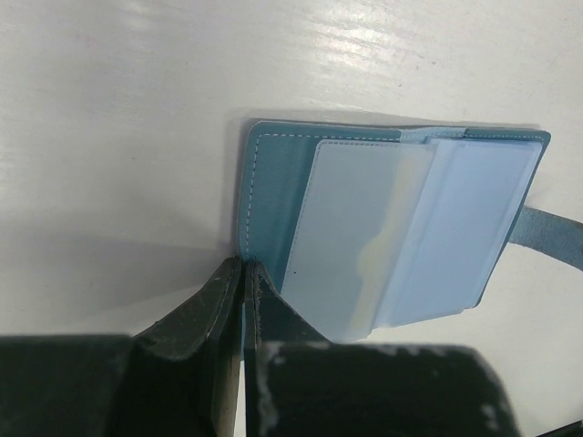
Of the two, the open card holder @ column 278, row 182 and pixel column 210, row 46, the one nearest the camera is pixel column 210, row 46.
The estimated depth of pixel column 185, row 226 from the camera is 13.5 cm.
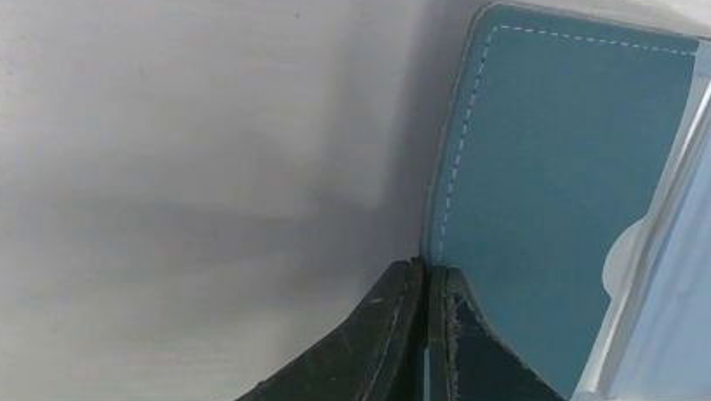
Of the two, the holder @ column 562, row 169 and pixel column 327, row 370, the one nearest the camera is pixel column 327, row 370.
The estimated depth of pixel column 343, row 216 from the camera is 16.1 cm.
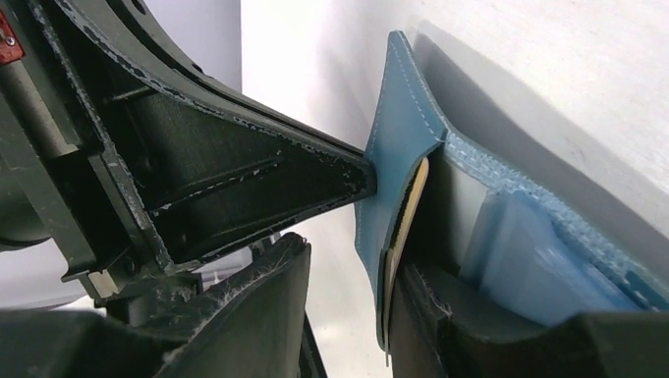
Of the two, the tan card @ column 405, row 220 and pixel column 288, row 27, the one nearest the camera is the tan card @ column 405, row 220.
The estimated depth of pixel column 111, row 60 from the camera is 13.6 cm.
